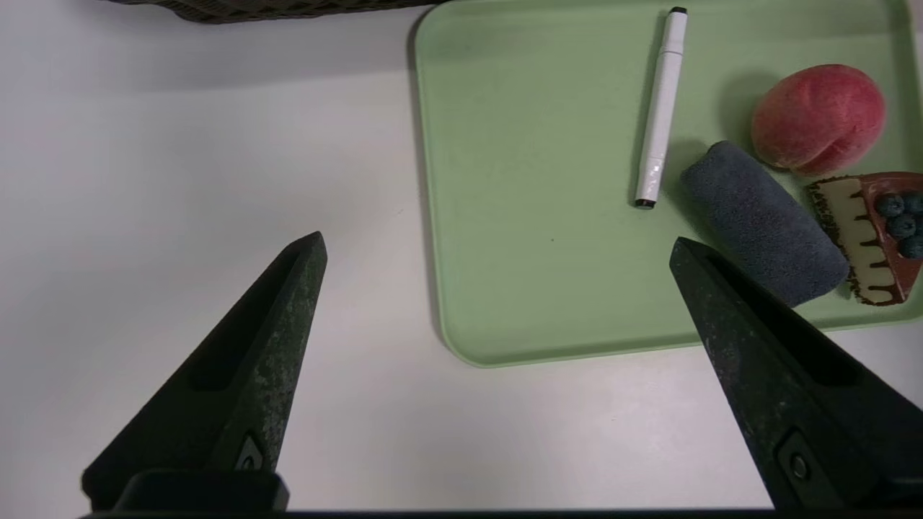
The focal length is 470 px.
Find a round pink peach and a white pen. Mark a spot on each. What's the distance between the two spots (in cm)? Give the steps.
Round pink peach: at (818, 116), depth ≈ 29.4 cm
White pen: at (674, 31), depth ≈ 34.4 cm
Difference in the image plane ≈ 10.5 cm
Depth difference = 34.4 − 29.4 = 5.0 cm
Total distance = √(difference in the image plane² + depth difference²) = √(10.5² + 5.0²) = 11.6 cm
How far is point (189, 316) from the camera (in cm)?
33.4
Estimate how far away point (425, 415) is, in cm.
33.8
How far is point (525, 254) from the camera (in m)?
0.346
